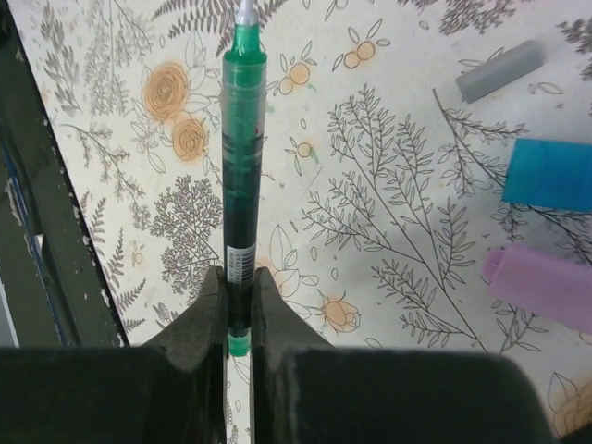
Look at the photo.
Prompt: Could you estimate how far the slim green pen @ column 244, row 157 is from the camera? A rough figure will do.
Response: Looks like 9 cm.

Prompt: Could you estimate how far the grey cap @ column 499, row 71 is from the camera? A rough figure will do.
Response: Looks like 17 cm.

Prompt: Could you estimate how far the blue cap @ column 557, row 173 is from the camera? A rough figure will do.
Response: Looks like 15 cm.

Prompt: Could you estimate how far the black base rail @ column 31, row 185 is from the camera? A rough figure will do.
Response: Looks like 35 cm.

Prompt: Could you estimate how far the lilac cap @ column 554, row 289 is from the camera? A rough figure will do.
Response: Looks like 15 cm.

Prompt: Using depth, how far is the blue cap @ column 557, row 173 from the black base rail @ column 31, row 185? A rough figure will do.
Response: I'd say 36 cm.

